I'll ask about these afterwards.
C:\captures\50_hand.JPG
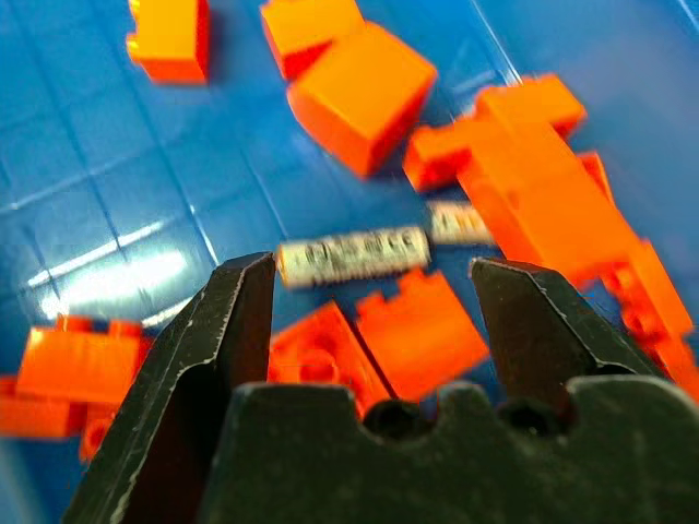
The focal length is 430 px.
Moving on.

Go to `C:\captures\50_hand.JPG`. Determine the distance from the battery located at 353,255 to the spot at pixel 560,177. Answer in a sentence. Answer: I'd say 65 millimetres.
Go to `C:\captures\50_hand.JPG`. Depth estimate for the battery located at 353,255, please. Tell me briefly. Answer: 132 millimetres or so.
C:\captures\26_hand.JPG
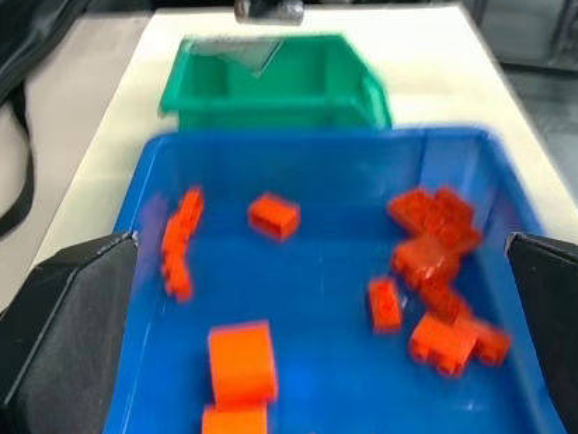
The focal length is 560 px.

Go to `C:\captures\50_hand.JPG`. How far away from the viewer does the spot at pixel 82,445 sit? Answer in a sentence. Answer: Its depth is about 117 millimetres.
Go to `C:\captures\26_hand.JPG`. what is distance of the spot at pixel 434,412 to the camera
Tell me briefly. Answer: Close to 269 millimetres.
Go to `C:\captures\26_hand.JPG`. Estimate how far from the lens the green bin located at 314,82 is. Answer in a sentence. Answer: Its depth is about 468 millimetres.
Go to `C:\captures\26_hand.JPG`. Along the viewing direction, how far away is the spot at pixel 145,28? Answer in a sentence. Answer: The depth is 658 millimetres.
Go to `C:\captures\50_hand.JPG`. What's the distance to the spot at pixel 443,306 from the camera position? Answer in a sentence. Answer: I'd say 129 millimetres.
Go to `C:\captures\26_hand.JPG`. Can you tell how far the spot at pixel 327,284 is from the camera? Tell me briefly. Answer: Around 333 millimetres.
